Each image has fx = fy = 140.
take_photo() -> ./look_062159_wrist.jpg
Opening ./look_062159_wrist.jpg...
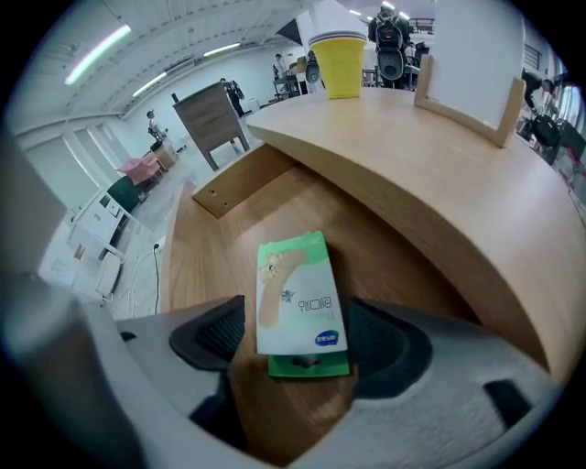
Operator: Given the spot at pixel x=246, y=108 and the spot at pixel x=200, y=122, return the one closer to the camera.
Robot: spot at pixel x=200, y=122
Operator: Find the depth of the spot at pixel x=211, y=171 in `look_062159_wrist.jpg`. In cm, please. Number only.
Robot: 131
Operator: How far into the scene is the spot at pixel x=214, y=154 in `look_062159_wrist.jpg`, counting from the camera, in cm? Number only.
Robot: 169
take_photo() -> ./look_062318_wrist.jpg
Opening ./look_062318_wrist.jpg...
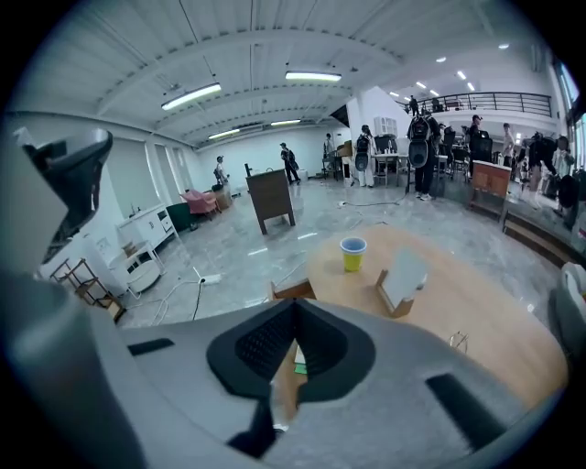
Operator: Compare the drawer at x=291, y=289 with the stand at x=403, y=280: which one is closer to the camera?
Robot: stand
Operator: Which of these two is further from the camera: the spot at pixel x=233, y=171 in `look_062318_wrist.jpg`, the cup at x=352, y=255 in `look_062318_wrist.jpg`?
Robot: spot at pixel x=233, y=171 in `look_062318_wrist.jpg`
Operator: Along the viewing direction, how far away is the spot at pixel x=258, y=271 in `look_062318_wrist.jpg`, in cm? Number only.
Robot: 116
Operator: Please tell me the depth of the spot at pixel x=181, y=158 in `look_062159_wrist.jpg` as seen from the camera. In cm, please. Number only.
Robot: 273
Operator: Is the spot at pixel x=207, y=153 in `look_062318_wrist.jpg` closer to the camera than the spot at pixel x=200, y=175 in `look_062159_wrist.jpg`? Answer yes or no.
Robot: no
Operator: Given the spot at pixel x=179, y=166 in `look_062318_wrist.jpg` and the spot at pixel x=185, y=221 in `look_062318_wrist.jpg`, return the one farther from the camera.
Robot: spot at pixel x=179, y=166 in `look_062318_wrist.jpg`
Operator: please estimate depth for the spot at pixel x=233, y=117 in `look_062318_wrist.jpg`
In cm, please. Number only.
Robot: 366
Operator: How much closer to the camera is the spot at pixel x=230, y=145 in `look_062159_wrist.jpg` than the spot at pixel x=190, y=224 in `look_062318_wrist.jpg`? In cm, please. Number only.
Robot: 92
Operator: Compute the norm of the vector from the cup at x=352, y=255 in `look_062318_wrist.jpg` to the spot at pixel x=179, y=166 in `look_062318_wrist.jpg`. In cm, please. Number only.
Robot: 582
